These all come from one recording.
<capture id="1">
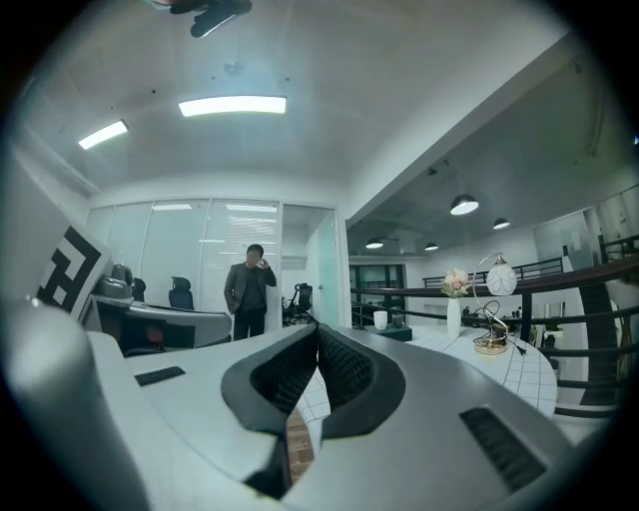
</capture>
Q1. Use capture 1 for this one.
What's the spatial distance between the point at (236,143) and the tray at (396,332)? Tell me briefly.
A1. Looks like 316 cm.

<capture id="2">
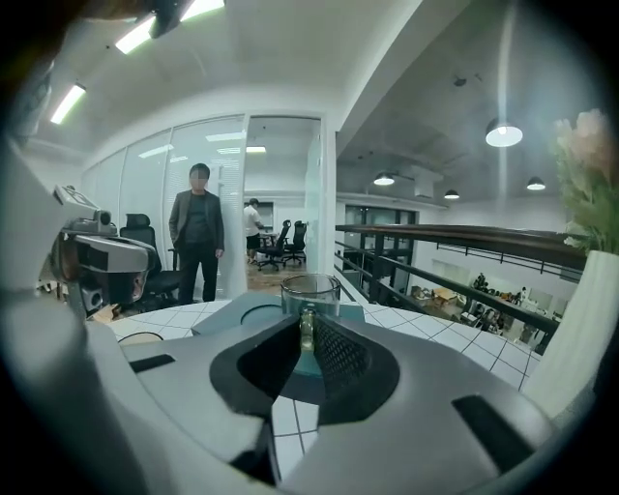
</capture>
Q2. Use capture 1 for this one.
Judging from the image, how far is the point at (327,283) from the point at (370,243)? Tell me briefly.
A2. 227 cm or so.

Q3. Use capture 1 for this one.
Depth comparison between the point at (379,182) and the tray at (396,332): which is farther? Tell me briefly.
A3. The point at (379,182) is more distant.

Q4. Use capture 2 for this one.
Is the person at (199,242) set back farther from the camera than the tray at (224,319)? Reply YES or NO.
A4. YES

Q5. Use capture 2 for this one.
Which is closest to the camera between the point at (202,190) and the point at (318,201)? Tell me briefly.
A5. Going with the point at (202,190).

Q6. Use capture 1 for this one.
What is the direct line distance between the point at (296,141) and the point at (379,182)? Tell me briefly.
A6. Straight line: 157 cm.

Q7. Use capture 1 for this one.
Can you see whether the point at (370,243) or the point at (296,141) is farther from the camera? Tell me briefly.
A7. It's the point at (370,243).

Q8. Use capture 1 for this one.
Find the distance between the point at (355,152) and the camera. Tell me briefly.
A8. It's 216 cm away.

